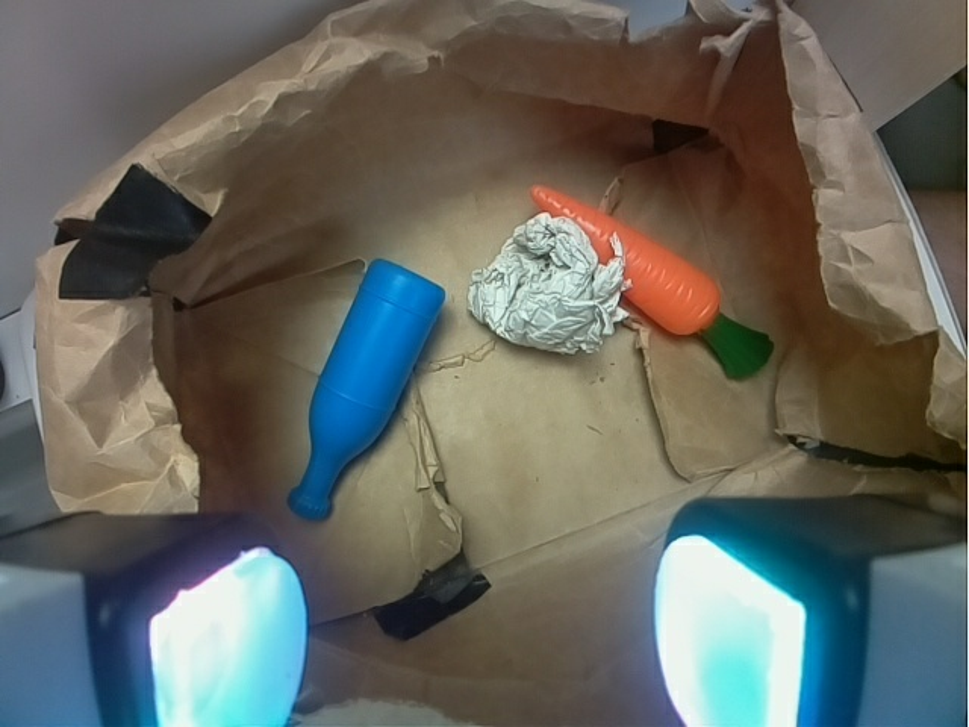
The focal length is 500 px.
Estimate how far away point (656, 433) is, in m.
0.231
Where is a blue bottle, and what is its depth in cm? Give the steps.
Position in the image: (395, 309)
Opposite edges: (303, 516), (411, 273)
Size in pixels = sqrt((411 - 303)**2 + (516 - 273)**2) = 266 px
Real size ~ 11.4 cm
Distance = focal length * real size / size in pixels = 500 * 11.4 / 266 = 21.4 cm
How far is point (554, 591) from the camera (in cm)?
22.2
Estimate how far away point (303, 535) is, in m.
0.221
